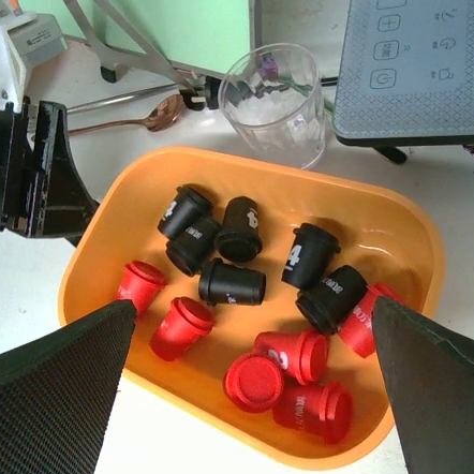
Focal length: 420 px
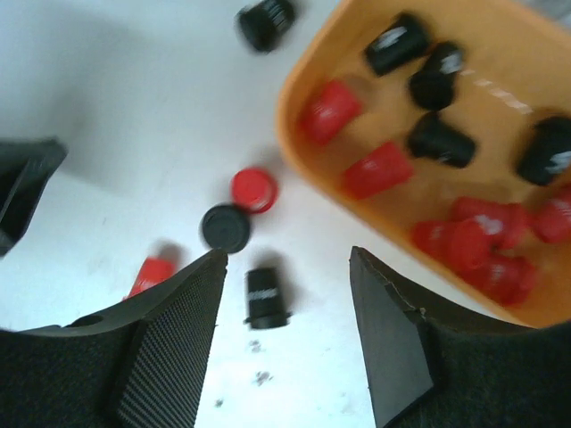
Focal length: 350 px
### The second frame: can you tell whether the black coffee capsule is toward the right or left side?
right

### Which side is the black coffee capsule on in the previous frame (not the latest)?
right

